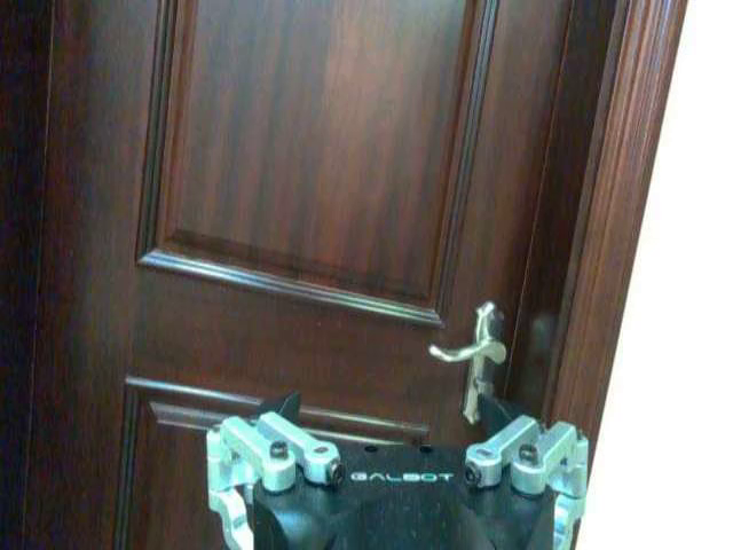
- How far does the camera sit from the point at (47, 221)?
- 49.4 centimeters or so.
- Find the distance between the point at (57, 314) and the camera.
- It's 50.7 centimeters away.
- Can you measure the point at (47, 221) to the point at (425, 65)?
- Around 53.5 centimeters, point to point.
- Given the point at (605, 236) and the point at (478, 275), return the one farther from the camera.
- It would be the point at (478, 275).
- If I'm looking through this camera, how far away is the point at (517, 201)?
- Around 56.0 centimeters.
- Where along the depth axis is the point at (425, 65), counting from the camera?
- It's 52.9 centimeters away.
